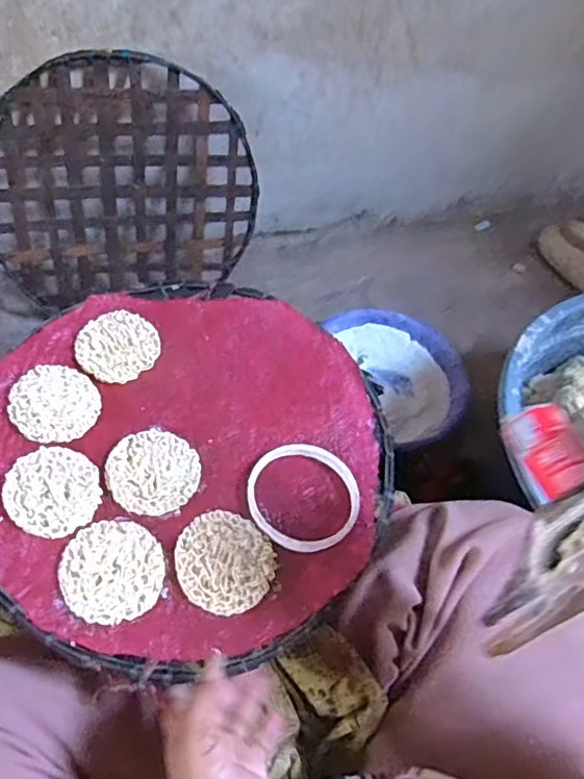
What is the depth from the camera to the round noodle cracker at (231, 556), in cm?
44.5
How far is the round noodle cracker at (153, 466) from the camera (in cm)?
49.0
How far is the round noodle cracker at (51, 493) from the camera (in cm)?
48.0
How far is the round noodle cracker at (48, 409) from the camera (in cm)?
52.4
